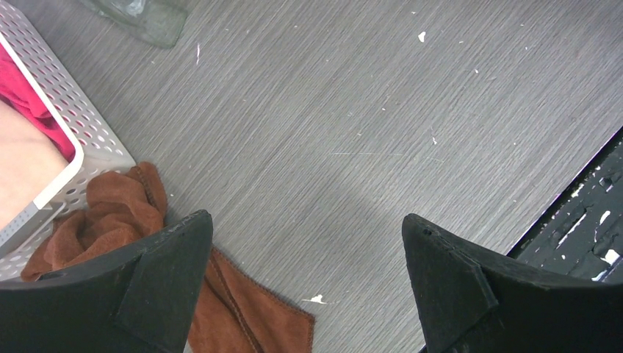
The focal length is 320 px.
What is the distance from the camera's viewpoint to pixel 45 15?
391 millimetres

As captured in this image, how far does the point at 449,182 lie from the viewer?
0.298 metres

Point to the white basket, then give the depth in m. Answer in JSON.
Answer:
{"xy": [88, 139], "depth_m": 0.297}

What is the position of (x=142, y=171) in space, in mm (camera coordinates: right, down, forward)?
(-177, -7, 333)

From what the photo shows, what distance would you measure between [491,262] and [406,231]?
0.191ft

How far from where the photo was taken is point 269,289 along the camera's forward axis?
31.6 centimetres

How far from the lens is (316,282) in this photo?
1.016 ft

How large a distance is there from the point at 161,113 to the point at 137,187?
94 mm

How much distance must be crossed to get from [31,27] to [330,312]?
0.480 meters

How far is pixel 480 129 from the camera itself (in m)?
0.298

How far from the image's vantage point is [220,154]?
0.338 meters

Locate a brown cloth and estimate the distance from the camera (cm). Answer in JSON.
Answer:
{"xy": [117, 213], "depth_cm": 30.3}

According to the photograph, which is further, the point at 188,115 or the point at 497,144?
the point at 188,115

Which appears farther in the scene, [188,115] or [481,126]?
[188,115]

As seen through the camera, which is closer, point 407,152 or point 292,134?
point 407,152

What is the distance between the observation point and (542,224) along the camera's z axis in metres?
0.283

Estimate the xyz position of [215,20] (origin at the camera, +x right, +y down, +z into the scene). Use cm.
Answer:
(-10.7, -17.8, 35.4)

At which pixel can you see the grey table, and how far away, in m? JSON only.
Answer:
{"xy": [353, 132], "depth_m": 0.318}

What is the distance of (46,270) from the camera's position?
30.9 centimetres

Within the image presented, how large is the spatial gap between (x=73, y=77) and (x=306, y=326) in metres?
0.392
